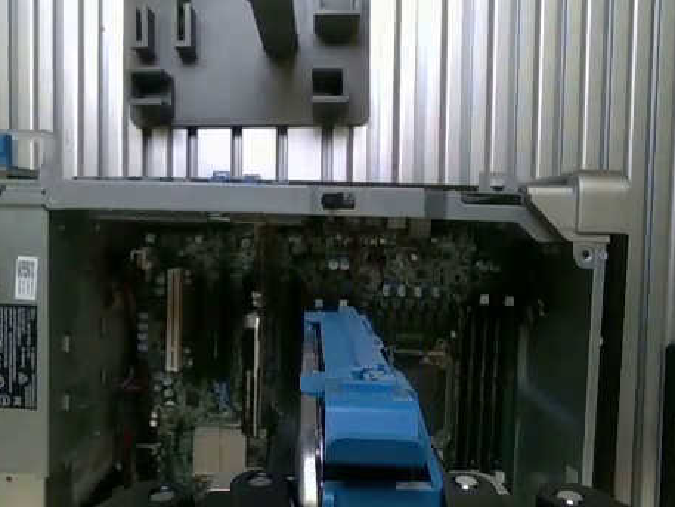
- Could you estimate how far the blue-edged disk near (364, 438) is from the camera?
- 103 millimeters
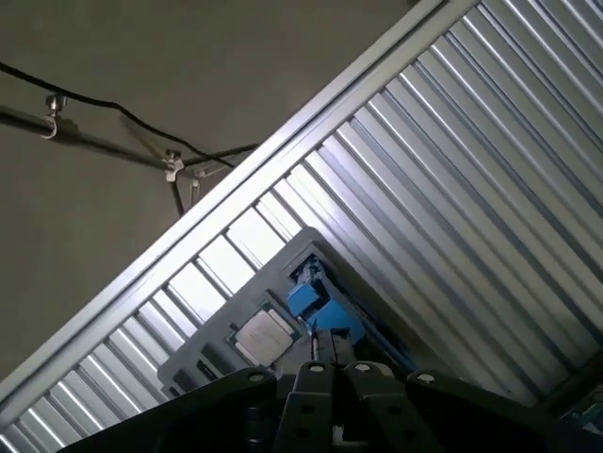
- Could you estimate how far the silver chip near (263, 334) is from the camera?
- 333 millimeters
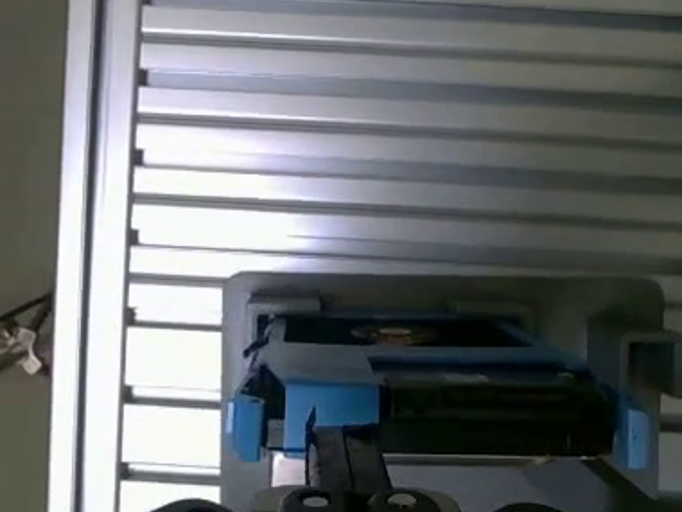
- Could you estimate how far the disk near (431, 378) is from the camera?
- 215 millimeters
